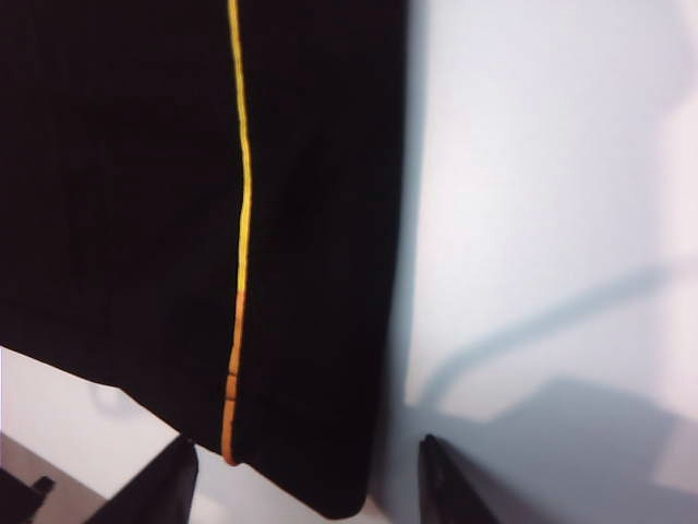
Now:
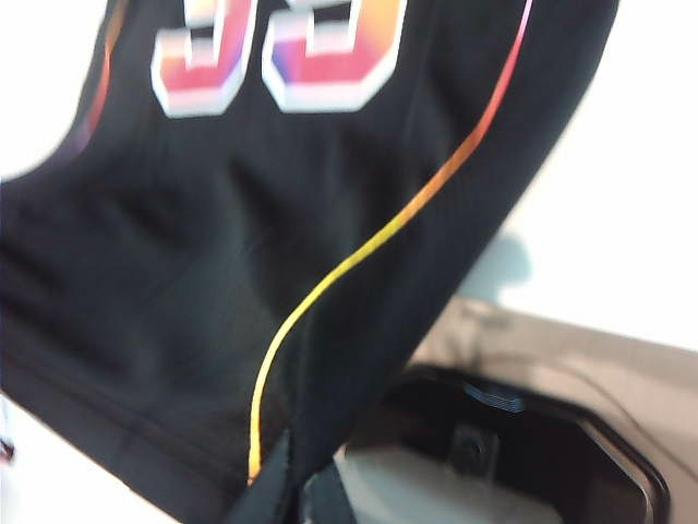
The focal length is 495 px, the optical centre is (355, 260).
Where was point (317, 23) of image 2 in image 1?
out of view
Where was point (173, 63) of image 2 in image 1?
out of view
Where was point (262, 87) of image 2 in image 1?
out of view
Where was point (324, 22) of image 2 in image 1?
out of view
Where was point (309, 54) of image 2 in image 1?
out of view
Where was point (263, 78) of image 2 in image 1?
out of view
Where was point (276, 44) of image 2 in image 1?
out of view
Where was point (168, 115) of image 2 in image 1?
out of view
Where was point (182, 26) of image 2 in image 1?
out of view
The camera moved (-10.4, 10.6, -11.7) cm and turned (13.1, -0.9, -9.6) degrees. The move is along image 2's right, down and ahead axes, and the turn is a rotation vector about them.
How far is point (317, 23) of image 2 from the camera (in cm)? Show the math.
In image 1: out of view, so can't triangulate
Estimated depth: about 30.7 cm
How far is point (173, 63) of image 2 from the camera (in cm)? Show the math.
In image 1: out of view, so can't triangulate
Estimated depth: about 38.3 cm
